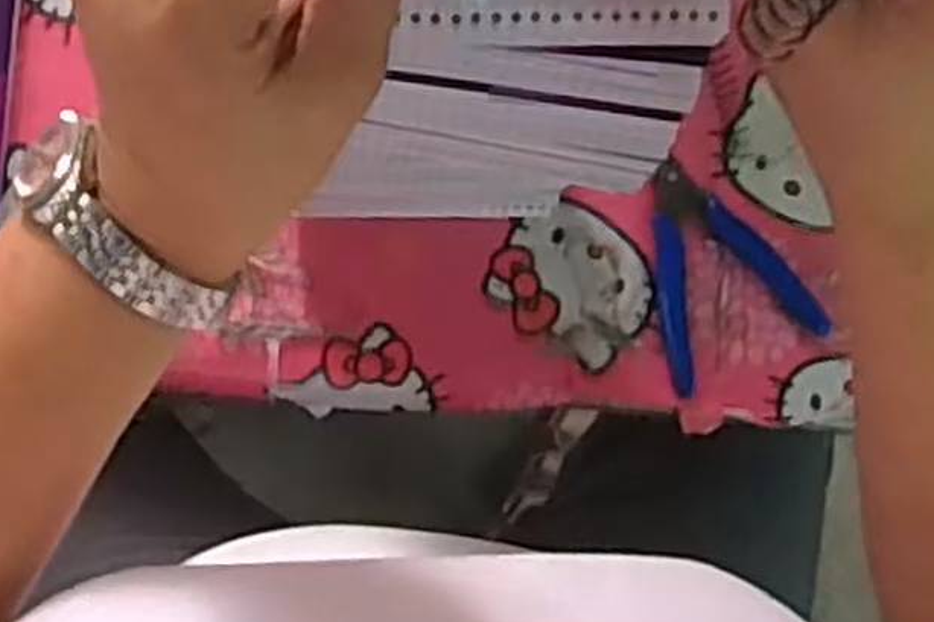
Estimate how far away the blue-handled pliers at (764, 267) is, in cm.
60.0
